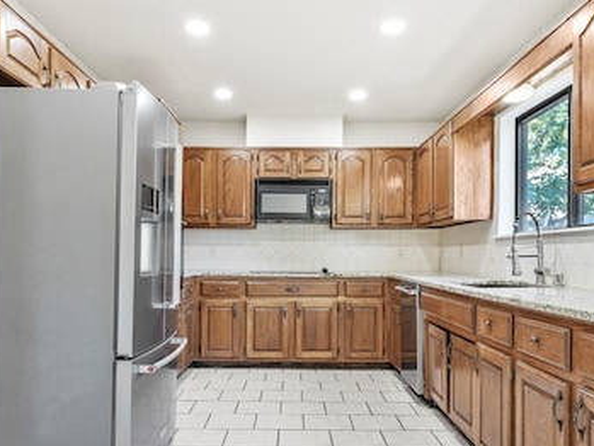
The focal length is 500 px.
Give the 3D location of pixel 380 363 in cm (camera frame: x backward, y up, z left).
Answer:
(-484, -139, -82)

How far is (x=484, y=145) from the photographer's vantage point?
421 centimetres

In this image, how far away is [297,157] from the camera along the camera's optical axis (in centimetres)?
525

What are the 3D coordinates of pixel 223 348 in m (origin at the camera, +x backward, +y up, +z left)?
(-4.71, -1.21, 0.71)

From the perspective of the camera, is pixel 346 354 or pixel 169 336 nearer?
pixel 169 336

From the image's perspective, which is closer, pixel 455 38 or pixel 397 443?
pixel 397 443

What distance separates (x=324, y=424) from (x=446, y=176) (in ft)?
7.70

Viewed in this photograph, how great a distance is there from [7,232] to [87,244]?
1.12ft

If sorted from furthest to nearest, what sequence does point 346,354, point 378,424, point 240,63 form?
point 346,354 → point 240,63 → point 378,424

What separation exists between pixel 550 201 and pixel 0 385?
136 inches

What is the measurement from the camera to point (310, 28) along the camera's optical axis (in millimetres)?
3360

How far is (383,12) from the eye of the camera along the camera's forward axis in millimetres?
3167

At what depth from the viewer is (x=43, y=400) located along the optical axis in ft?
6.65

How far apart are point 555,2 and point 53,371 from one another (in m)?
3.30

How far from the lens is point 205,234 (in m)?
5.46

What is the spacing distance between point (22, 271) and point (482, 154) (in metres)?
3.51

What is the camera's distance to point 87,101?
2160 mm

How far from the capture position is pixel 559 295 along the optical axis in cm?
225

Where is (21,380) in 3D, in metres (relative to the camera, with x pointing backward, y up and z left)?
(-2.03, -0.67, 1.16)

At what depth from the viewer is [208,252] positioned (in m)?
5.46

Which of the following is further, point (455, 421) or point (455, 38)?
point (455, 38)

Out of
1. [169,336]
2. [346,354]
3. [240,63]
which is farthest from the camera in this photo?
[346,354]

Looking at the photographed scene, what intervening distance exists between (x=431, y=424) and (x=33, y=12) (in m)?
3.61
